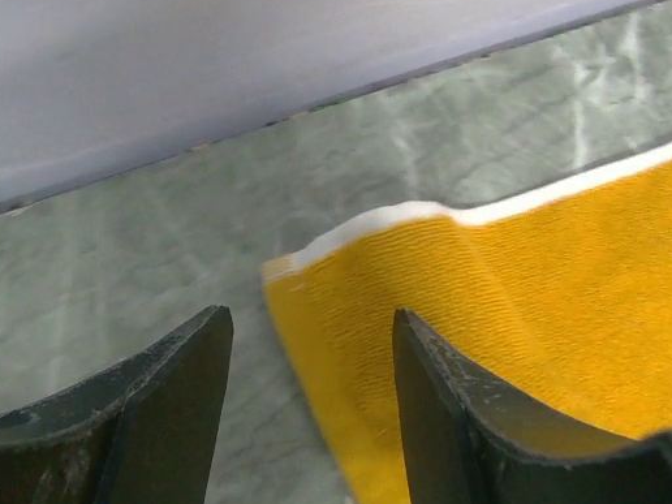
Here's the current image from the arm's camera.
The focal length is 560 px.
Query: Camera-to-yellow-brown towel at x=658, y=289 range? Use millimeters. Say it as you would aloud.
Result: One hundred ninety millimetres.
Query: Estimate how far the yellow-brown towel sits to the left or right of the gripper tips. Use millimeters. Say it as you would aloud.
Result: Right one hundred sixteen millimetres.
